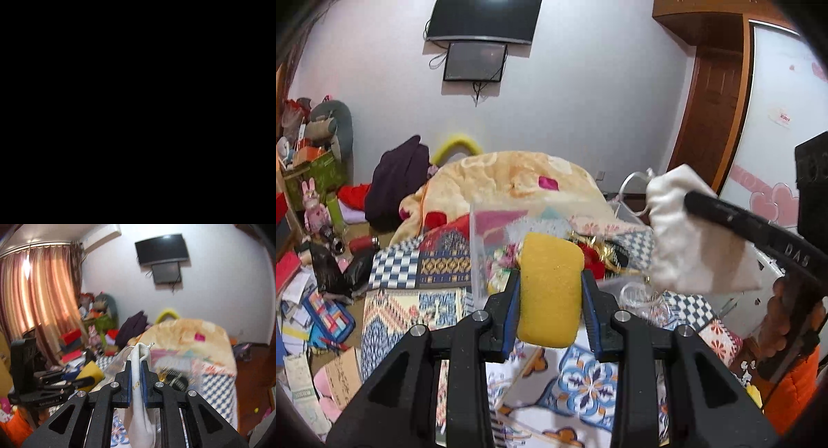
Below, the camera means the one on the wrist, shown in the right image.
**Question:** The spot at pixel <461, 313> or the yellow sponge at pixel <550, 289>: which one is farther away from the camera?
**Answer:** The spot at pixel <461, 313>.

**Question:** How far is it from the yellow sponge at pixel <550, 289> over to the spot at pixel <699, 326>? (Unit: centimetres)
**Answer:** Approximately 30.4 cm.

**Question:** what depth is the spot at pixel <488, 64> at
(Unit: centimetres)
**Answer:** Approximately 106.1 cm.

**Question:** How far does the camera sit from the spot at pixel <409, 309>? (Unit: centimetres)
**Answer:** Approximately 20.5 cm.

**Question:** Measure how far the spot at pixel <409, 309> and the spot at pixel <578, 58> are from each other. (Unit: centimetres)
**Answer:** Approximately 179.2 cm.

